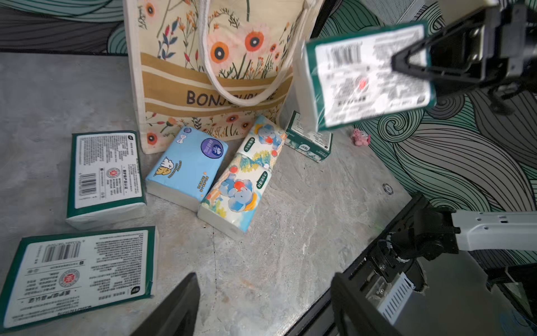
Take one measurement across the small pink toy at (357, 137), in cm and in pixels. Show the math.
True size: about 7.6 cm
Edge pixels: (350, 135), (370, 142)
Apparent size = sqrt((370 - 350)^2 + (142 - 135)^2) = 21 px
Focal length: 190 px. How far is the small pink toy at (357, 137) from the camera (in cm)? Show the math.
Distance from the camera = focal length * true size / apparent size = 190 * 7.6 / 21 = 68.8 cm
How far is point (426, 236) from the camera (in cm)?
40.1
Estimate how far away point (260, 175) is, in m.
0.388
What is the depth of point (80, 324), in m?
0.241
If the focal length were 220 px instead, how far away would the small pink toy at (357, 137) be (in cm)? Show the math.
Distance from the camera = focal length * true size / apparent size = 220 * 7.6 / 21 = 79.6 cm
